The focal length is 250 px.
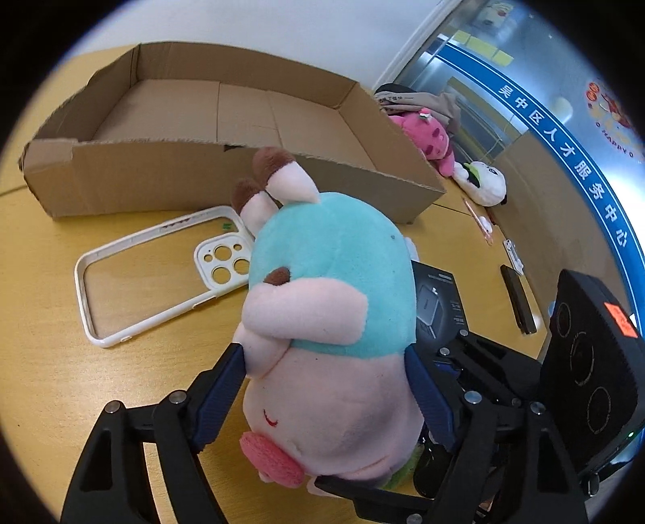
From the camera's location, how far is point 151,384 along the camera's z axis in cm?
11.7

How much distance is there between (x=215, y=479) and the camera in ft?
0.346

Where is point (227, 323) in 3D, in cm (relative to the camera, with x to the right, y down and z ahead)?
(-6.7, 3.0, 16.2)

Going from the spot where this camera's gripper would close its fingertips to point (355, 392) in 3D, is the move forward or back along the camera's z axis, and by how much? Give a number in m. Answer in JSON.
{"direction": "back", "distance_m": 0.037}

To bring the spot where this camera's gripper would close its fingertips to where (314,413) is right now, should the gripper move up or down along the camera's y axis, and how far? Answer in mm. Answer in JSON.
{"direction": "down", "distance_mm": 21}

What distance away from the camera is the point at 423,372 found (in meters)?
0.091

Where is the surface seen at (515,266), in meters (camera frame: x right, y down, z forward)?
(0.539, -0.040, 0.545)

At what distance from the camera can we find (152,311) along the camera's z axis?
0.452 feet

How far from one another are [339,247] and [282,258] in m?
0.025

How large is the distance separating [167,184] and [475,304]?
0.413 meters

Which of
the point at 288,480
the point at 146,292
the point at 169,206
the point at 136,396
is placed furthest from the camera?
the point at 169,206

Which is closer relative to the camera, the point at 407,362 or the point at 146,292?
the point at 407,362

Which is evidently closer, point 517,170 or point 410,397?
point 410,397

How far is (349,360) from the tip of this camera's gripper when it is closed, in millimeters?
36

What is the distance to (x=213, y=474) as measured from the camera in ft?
0.350

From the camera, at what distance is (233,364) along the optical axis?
97mm

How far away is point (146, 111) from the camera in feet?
0.667

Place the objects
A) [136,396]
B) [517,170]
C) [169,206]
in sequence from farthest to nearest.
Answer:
[517,170] → [169,206] → [136,396]

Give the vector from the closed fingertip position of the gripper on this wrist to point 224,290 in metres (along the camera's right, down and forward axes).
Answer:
(-0.071, -0.028, 0.038)

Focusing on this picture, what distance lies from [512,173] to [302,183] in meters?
0.871

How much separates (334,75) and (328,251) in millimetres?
490

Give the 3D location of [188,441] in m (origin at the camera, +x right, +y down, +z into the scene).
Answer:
(-0.040, 0.047, 0.053)

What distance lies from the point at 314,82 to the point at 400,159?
0.258 m

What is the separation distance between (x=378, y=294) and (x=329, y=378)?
4.0cm

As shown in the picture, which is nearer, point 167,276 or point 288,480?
point 288,480

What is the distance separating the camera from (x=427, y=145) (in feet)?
1.656

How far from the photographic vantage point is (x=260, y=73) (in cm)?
33.2
